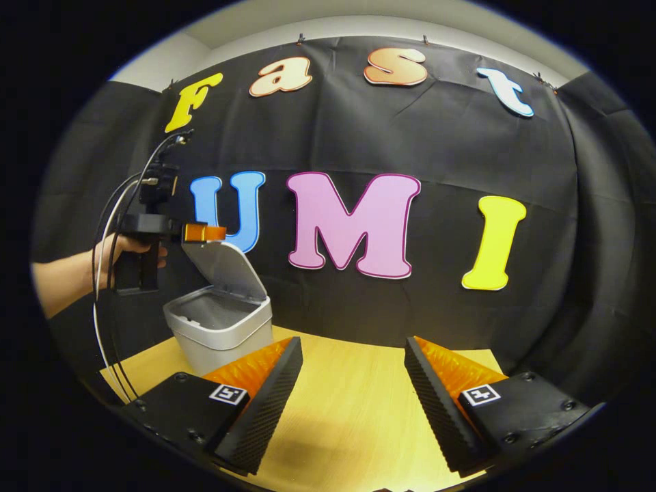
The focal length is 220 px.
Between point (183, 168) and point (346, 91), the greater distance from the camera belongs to point (183, 168).
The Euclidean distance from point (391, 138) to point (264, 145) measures 32.6 cm.
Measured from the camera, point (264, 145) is 51.0 cm away.
